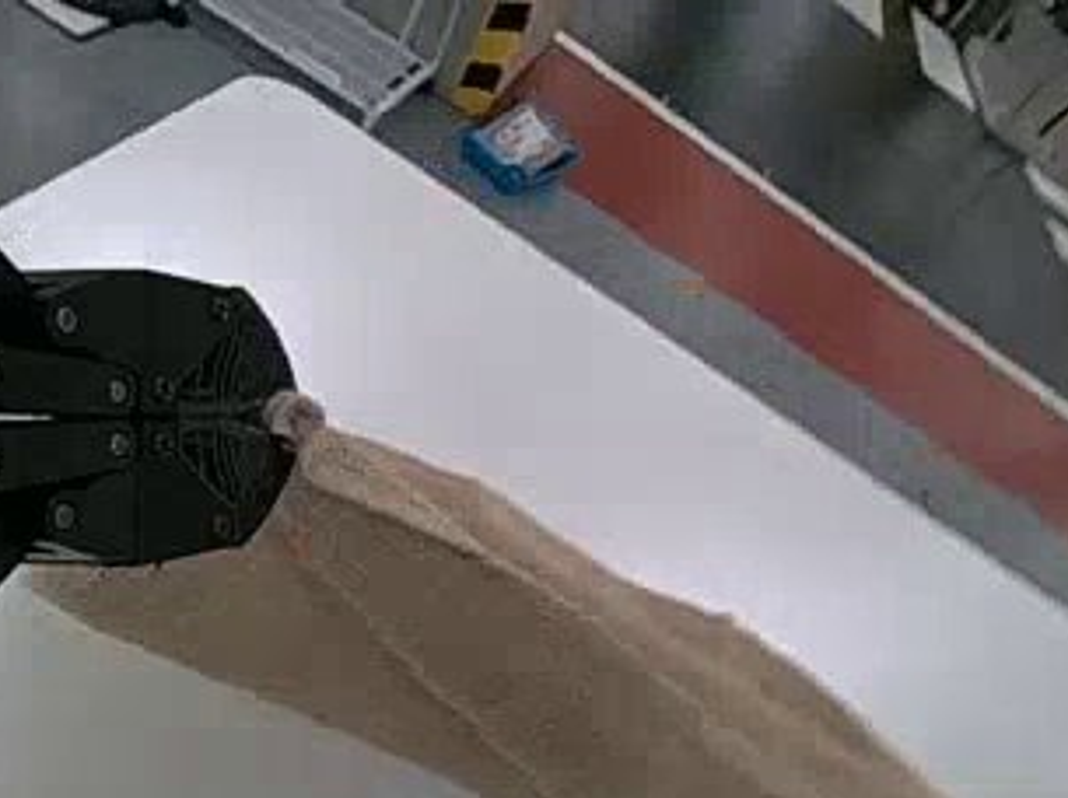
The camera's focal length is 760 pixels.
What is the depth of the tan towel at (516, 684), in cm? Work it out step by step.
Actual size: about 13.1 cm
Opposite edges: (472, 786), (575, 552)
Apparent size = sqrt((575 - 472)^2 + (786 - 552)^2) = 256 px
Depth = focal length * actual size / apparent size = 760 * 13.1 / 256 = 38.9 cm
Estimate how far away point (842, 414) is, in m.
2.306
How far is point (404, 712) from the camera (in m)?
0.360
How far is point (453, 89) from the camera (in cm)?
217.1
